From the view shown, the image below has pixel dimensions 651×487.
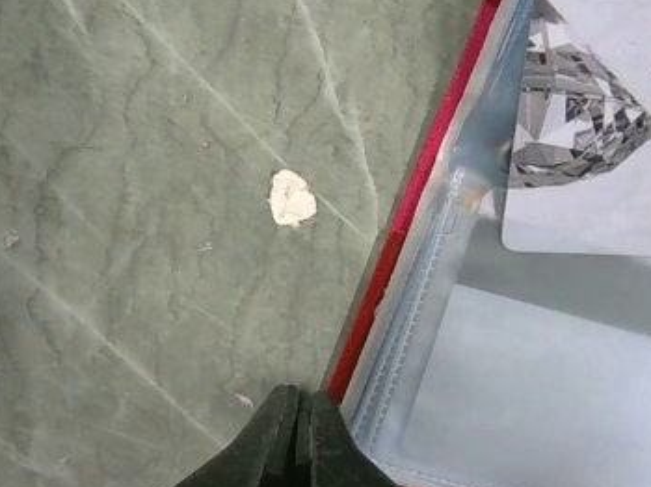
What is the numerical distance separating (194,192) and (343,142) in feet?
0.097

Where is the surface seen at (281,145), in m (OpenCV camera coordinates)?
(-0.008, -0.018, 0.138)

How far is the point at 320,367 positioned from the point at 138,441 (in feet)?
0.139

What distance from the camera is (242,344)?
0.148 m

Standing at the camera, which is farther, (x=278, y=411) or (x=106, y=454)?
(x=106, y=454)

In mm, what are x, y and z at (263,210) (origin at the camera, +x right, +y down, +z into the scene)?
(-12, -6, 141)

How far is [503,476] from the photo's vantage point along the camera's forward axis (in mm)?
140

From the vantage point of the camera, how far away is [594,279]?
0.132 meters

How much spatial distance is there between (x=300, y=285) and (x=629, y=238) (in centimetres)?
6.2

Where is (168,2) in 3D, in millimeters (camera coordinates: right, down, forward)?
(-27, -42, 132)

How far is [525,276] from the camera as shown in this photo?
0.432 feet

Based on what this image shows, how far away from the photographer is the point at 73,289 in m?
0.144

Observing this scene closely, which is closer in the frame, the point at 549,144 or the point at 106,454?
the point at 549,144

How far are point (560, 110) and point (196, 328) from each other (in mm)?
80

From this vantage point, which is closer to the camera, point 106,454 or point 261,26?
point 261,26

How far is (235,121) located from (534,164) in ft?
0.178

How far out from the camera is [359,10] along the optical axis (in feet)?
0.437

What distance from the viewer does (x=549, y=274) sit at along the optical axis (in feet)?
0.432

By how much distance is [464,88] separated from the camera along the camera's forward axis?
0.439ft

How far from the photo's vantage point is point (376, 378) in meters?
0.137

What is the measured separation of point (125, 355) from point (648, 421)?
10.4 cm
